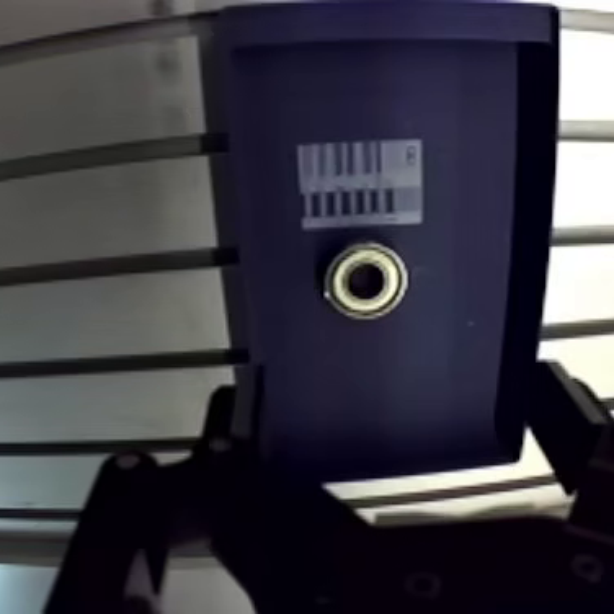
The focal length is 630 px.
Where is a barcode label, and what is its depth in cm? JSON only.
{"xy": [361, 175], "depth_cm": 24.9}
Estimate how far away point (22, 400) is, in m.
0.301
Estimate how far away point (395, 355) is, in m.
0.287
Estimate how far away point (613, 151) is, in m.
0.251
